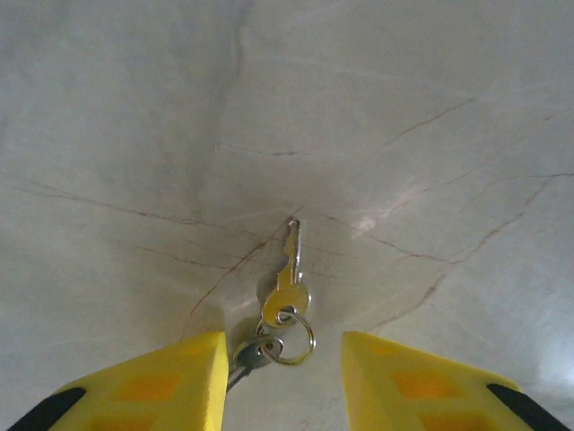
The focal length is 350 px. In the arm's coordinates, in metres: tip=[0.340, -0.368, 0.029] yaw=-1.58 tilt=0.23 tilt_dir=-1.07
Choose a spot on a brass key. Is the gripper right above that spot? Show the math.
Brass key: at (291, 276)
Where the gripper would land: (280, 334)
Offset right in the image ≈ 0.002 m
Offset up in the image ≈ 0.019 m
Image right, in the arm's axes = (cos(yaw), sin(yaw)) = (cos(-1.58), sin(-1.58)) = (-0.009, -1.000)
Image up, in the arm's axes = (-sin(yaw), cos(yaw)) = (1.000, -0.009)
Move = offset right · image right + offset up · image up = 0.002 · (-0.009, -1.000) + 0.019 · (1.000, -0.009) = (0.019, -0.002) m
Goal = tip + move = (0.340, -0.368) + (0.019, -0.002) = (0.359, -0.370) m
Distance to move = √(0.019² + (-0.002)²) = 0.019 m
Lined up (within 0.02 m)? 0.019 < 0.02, so yes
